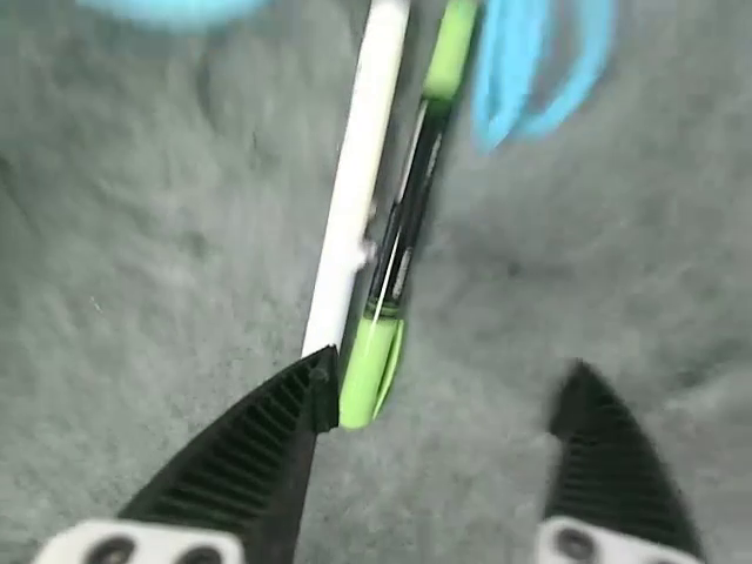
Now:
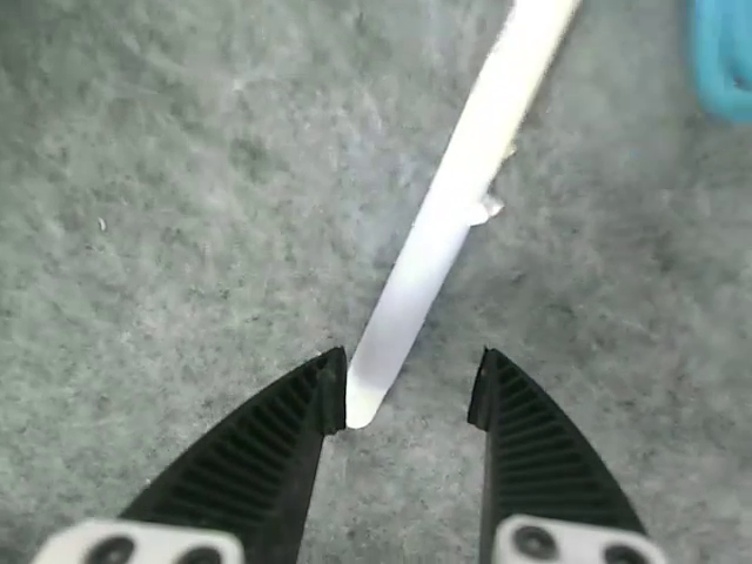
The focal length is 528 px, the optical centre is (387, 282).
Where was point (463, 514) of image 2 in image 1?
[405, 490]
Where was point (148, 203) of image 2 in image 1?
[127, 289]
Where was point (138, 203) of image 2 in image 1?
[120, 290]
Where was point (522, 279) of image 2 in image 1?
[406, 300]
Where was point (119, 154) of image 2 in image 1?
[104, 260]
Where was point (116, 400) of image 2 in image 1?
[125, 440]
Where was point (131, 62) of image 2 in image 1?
[104, 197]
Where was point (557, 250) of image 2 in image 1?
[426, 275]
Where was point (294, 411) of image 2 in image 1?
on the gripper
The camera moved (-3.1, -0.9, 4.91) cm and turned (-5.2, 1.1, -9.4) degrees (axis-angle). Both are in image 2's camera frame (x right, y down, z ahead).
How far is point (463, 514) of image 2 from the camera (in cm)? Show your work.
In image 1: (405, 490)
Lens distortion: small
Corrected for the turn = (405, 490) rotated by (5.2, -1.1, 9.4) degrees = (365, 436)
Disparity in x = 365 - 463 = -98 px
Pixels from centre = 365 - 387 = -22 px
Depth = (focal length * move right - pixels from centre * move ahead) / disparity = (528 * (-3.1) - (-22) * 4.91) / (-98) = (-1636.8 - (-108.02)) / (-98) = -1528.78 / (-98) = 15.6 cm
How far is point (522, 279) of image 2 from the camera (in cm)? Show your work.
In image 1: (406, 300)
Lens distortion: small
Corrected for the turn = (406, 300) rotated by (5.2, -1.1, 9.4) degrees = (397, 254)
Disparity in x = 397 - 522 = -125 px
Pixels from centre = 397 - 387 = 10 px
Depth = (focal length * move right - pixels from centre * move ahead) / disparity = (528 * (-3.1) - 10 * 4.91) / (-125) = (-1636.8 - 49.1) / (-125) = -1685.9 / (-125) = 13.5 cm
